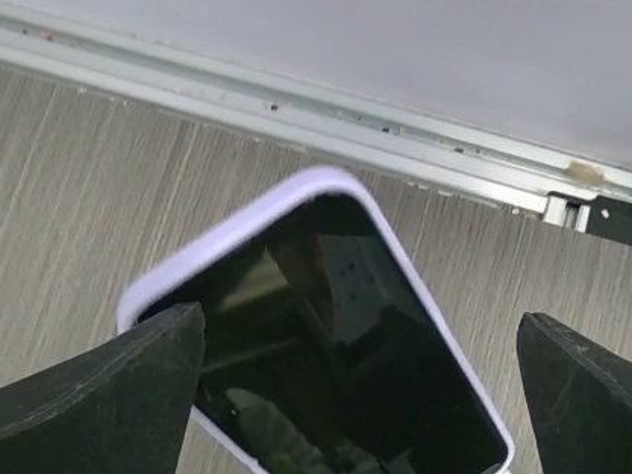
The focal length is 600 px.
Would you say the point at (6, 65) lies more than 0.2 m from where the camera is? Yep
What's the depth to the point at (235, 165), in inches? ~13.4 in
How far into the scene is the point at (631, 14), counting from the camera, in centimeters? ~22.3 cm
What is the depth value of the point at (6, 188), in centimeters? ~36.1 cm
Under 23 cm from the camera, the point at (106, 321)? Nope
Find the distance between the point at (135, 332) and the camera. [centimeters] ~12.6 cm
